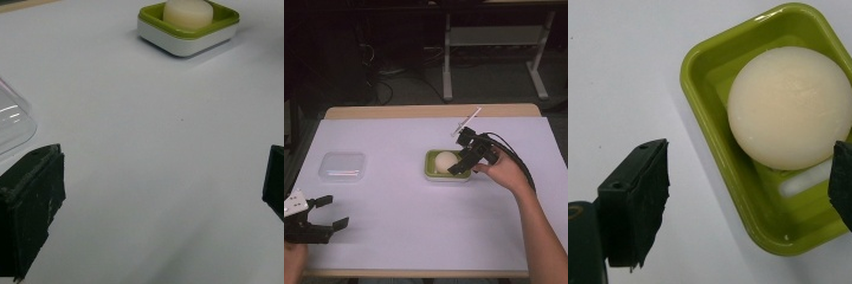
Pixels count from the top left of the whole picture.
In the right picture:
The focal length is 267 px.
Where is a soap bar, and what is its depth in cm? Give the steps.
Location: (791, 105)
Endpoints: (734, 80), (846, 136)
Apparent size = √((846 − 734)² + (136 − 80)²) = 125 px
Real size ≈ 6.4 cm
Depth = focal length × real size ÷ apparent size = 267 × 6.4 ÷ 125 = 13.7 cm
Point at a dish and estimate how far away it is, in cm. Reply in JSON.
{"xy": [709, 69], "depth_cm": 17.1}
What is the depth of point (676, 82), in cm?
19.4
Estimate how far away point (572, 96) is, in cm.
20.2
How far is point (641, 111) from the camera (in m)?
0.192
